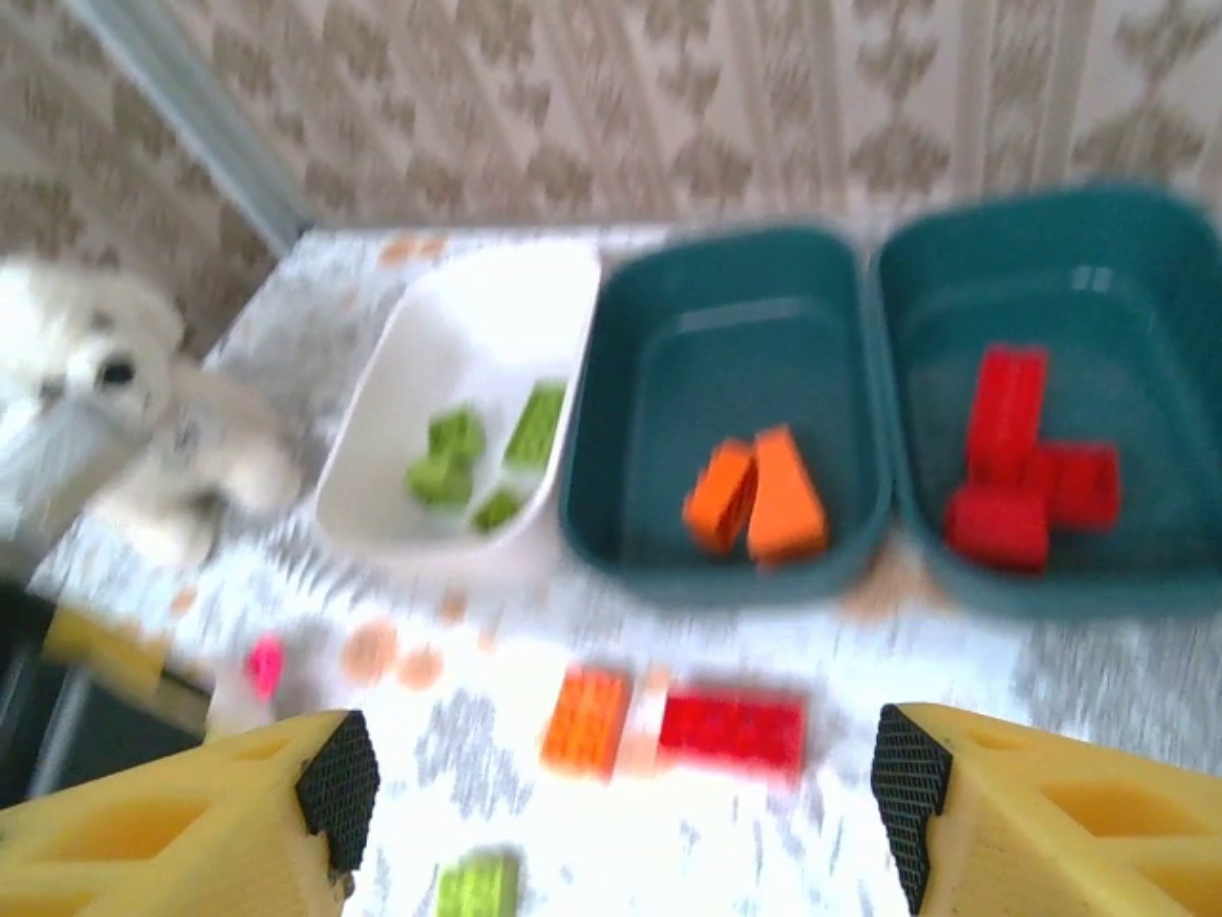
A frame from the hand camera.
Direction check: does moving the green lego at (527, 449) to the orange lego at (718, 501) mean going left or right in the image? -> Right
The red lego at (753, 734) stays where it is. Does the orange lego at (718, 501) need to move up or down in the image to get there? -> Down
Pretend the robot grabs the red lego at (753, 734) and brings it to the green lego at (527, 449). Does the gripper carry it left or right in the frame? -> Left
Is the red lego at (753, 734) less broad than 6 cm? -> Yep
